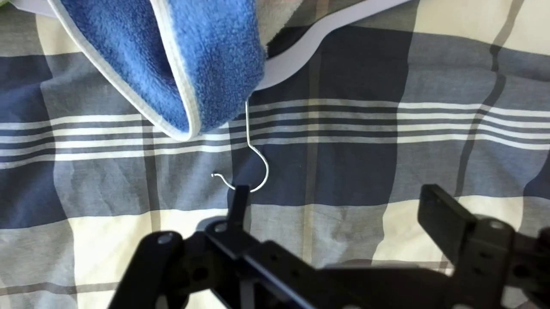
Which one's further back, pixel column 479, row 64 or the towel at column 219, row 56? Answer: pixel column 479, row 64
How much farther than pixel column 79, row 30 is pixel column 51, row 56 from the camera (centimeters)? Answer: around 5.8 cm
How far is the towel at column 219, row 56 to pixel column 1, row 57 (centimeters)? Answer: around 19.7 cm
Pixel column 1, row 57 and pixel column 487, row 290: which is further from the camera? Answer: pixel column 1, row 57
How far off is pixel column 25, row 68 from whoever took this picture (centimeters)? Answer: around 24.7 cm
I want to know how far pixel column 35, row 272 is from pixel column 487, row 290. In centimeters, please. Answer: around 38.9 cm
